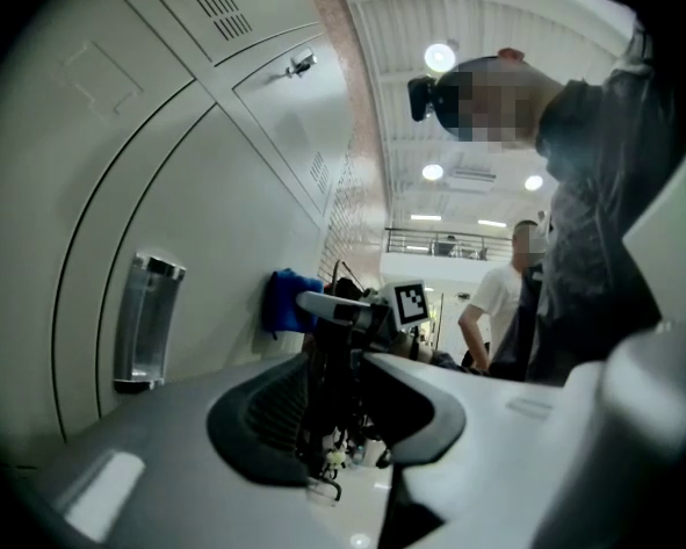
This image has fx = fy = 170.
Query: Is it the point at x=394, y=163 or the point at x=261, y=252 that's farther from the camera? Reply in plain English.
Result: Farther: the point at x=394, y=163
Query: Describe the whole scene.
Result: A wide-angle camera looks past dark gripper jaws in a bright indoor space with pale metal cabinets on the left. A person in dark clothing with a device on their head stands close on the right, and someone in a white T-shirt is farther back. Round ceiling lights and a railed upper level are visible in the background.
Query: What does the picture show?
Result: A robot gripper's view of pale cabinets, a blue item, a black-and-white square marker and two people in a bright room.
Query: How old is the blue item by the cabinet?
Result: Can't tell from the photo.
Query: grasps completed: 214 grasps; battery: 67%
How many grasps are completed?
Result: 214 grasps have been completed.
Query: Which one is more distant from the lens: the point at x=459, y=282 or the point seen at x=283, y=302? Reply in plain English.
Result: The point at x=459, y=282, it's more distant.
